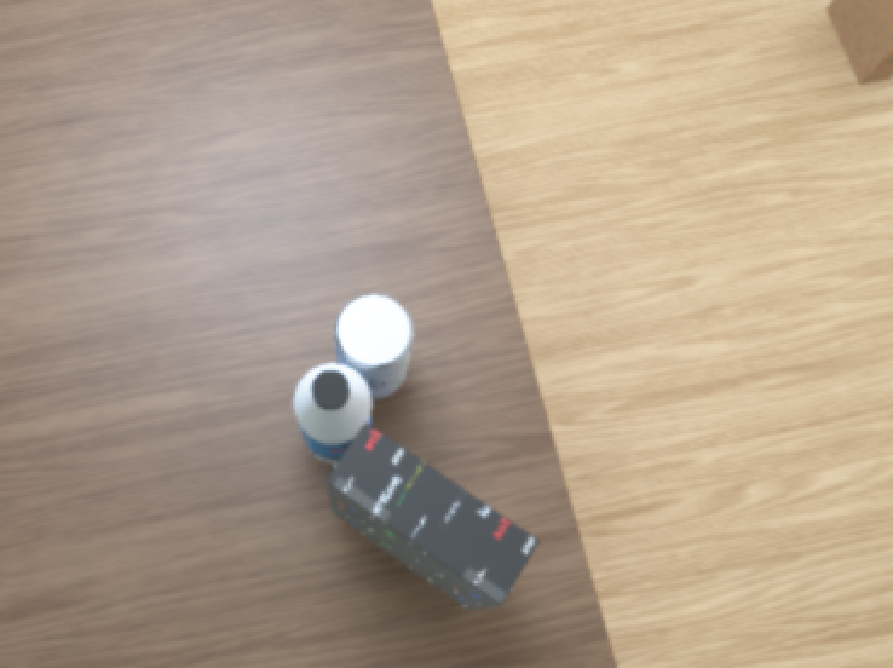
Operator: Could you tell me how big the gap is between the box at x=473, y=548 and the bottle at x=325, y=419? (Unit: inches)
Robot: 0.5 in.
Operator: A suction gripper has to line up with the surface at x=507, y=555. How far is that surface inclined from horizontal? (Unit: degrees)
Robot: 0°.
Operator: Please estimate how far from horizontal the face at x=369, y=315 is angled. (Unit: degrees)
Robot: 0°.
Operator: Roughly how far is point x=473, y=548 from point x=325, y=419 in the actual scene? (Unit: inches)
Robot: 6.5 in.
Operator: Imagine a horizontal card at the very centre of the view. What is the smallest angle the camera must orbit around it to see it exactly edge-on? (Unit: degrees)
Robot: 74°.
